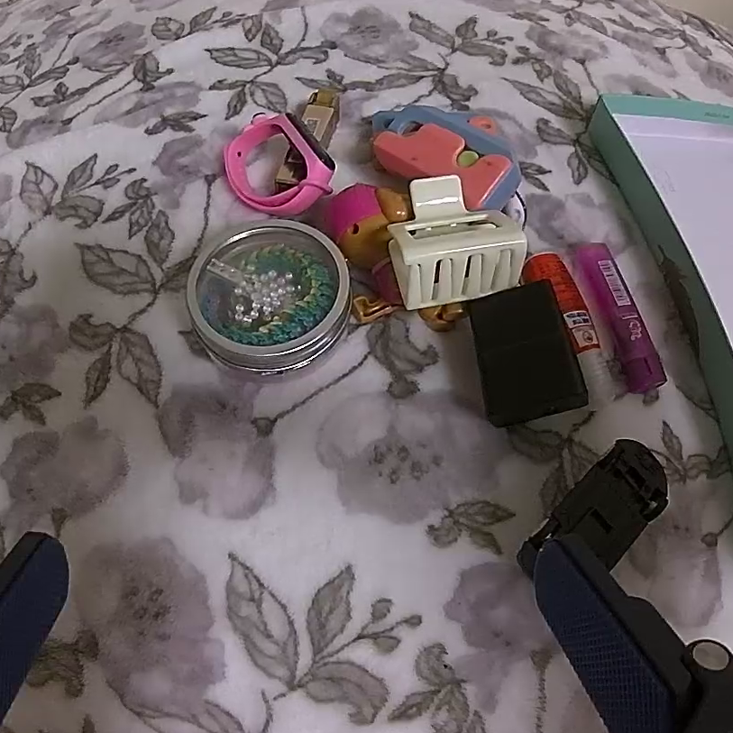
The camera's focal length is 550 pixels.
Q1. If I put my fingers on the right side of the pink watch, from the camera's view, are they between the pink watch and the purple tube?
A1. Yes.

Q2. To push the pink watch away from the purple tube, which side of the pink watch does my hand go on, left or right, from the camera's view?
A2. Right.

Q3. Starting a slow downward pan at the top of the picture, which would a viewer see before the other: the purple tube or the pink watch?
A3. The pink watch.

